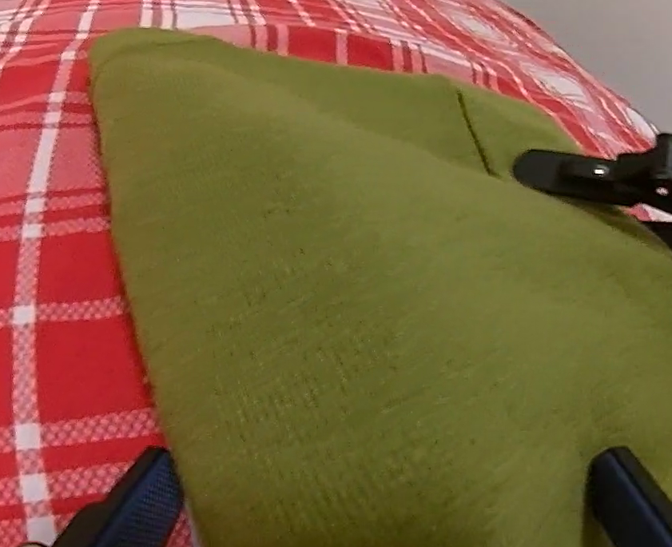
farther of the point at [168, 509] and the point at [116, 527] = point at [168, 509]
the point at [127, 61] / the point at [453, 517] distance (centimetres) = 19.5
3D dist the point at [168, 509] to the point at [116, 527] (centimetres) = 2.1
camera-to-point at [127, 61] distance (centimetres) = 17.4
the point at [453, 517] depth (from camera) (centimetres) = 7.8
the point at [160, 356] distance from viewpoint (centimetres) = 10.9
